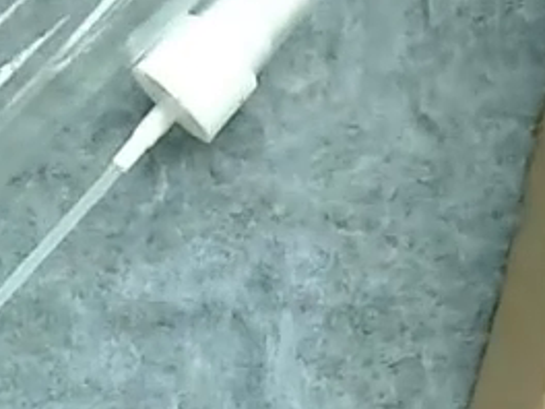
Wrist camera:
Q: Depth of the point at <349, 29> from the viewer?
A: Roughly 22.2 cm from the viewpoint.
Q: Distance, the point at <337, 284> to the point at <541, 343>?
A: Close to 4.9 cm.
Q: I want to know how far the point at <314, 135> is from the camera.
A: Around 22.0 cm.
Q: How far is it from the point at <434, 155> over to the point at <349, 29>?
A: Straight line: 3.5 cm.
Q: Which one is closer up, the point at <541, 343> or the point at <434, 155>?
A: The point at <541, 343> sits closer.
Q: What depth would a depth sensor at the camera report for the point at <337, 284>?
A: 21.8 cm, roughly.
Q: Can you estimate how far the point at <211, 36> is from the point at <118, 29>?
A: Estimated: 2.8 cm.
